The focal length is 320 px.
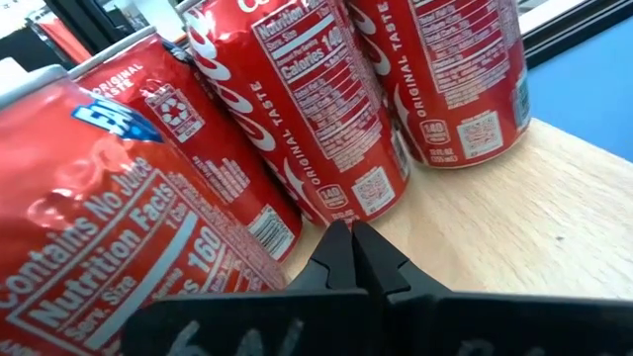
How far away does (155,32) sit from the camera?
0.406ft

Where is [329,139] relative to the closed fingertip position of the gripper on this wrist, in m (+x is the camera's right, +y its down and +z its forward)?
(-0.006, -0.035, 0.020)

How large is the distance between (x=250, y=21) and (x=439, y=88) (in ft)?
0.255

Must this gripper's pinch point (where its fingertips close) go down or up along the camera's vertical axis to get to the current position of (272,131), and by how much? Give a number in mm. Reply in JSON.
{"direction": "up", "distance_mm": 38}

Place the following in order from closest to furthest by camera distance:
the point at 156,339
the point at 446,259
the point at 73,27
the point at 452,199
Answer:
the point at 156,339 → the point at 446,259 → the point at 452,199 → the point at 73,27

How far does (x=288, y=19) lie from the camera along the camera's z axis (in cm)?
10.5

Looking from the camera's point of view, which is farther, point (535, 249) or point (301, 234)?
point (301, 234)

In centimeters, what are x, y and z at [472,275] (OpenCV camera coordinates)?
(5.8, 3.6, 12.1)

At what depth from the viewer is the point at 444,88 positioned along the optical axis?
131 millimetres

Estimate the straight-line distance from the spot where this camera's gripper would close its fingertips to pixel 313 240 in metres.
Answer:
0.060

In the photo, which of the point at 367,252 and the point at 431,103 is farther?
the point at 431,103

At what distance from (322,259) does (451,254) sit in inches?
3.10

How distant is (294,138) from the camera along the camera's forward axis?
0.421 ft

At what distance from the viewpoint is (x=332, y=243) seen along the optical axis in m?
0.084

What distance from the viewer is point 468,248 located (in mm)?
130

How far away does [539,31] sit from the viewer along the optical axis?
46.8 centimetres

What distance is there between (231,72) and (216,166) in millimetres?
37

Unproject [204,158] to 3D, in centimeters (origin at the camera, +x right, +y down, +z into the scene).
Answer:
(-4.5, -0.9, 12.4)

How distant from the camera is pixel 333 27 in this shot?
0.114 metres

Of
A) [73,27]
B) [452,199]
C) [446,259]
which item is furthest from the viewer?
[73,27]

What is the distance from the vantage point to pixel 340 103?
0.124m

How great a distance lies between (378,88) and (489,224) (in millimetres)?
75

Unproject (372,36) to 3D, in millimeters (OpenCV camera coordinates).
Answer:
(21, -58, 128)

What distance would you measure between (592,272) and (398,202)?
0.081 m

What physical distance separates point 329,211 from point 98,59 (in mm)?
107

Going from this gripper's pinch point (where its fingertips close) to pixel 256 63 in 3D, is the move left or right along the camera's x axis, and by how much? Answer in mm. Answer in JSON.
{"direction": "left", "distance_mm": 32}
